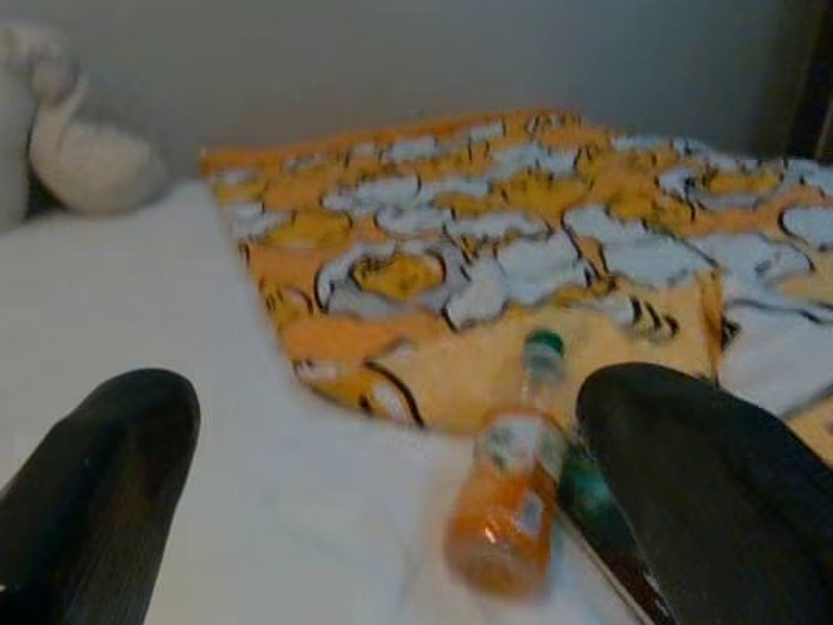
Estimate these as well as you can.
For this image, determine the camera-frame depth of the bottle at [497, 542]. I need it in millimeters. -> The depth is 311 mm.
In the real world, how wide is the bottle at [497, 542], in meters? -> Somewhere near 0.048 m.
